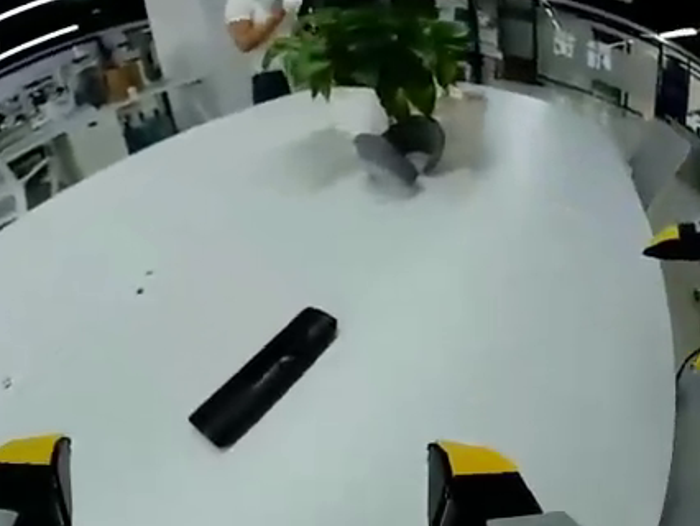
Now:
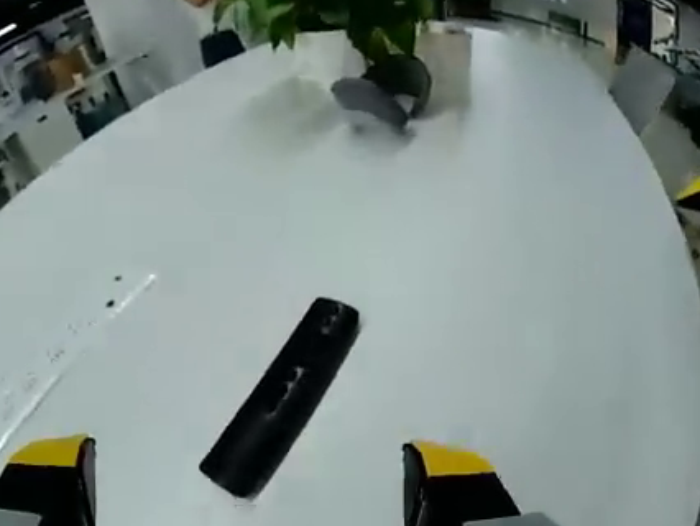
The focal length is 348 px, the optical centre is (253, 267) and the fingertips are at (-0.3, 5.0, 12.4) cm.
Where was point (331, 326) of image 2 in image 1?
[314, 329]
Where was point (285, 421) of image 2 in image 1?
[264, 395]
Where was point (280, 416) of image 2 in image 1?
[262, 389]
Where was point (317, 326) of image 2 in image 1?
[304, 328]
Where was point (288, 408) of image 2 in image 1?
[269, 384]
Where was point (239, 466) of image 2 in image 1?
[222, 420]
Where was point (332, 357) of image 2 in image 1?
[309, 354]
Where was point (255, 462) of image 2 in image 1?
[235, 420]
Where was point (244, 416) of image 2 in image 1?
[232, 385]
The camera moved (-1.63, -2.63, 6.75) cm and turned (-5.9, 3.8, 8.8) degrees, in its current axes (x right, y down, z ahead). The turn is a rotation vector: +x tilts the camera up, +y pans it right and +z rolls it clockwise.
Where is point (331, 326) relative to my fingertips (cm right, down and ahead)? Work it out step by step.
Match in image 1: (314, 329)
Lens distortion: small
Without the rotation = (314, 329) rotated by (5.9, -3.8, -8.8) degrees = (296, 284)
Shift in y = 284 - 326 = -42 px
Pixels from centre = 284 - 267 = 17 px
Depth = (focal length * move down - pixels from centre * move ahead) / shift = (348 * (-2.63) - 17 * 6.75) / (-42) = (-915.24 - 114.75) / (-42) = -1029.99 / (-42) = 24.5 cm
Right of the camera = (x - centre x) * depth / focal length = (331 - 253) * 24.5 / 348 = 5.5 cm
Down from the camera = (y - centre y) * depth / focal length = (326 - 267) * 24.5 / 348 = 4.2 cm
From the fingertips = (right, down, depth) - fingertips = (5.5, 4.2, 24.5) - (-0.3, 5.0, 12.4) = (5.8, -0.8, 12.1) cm
Between the fingers? no
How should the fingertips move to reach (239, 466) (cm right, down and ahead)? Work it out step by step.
Match in image 1: (222, 420)
Lens distortion: too large to triangulate
Estimated depth: about 18.9 cm
Right of the camera: about -0.9 cm
Down from the camera: about 12.2 cm
From the fingertips = (right, down, depth) - fingertips = (-0.9, 12.2, 18.9) - (-0.3, 5.0, 12.4) = (-0.6, 7.2, 6.5) cm
Between the fingers? no
